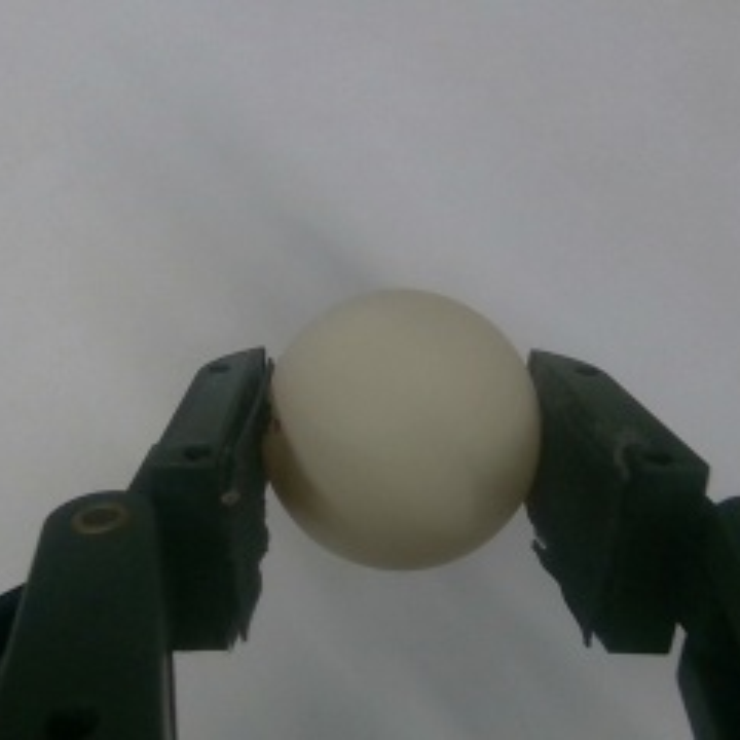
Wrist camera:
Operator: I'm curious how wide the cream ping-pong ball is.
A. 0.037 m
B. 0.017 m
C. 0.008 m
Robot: A
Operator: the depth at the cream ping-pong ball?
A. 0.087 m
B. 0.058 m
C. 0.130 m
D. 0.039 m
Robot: A
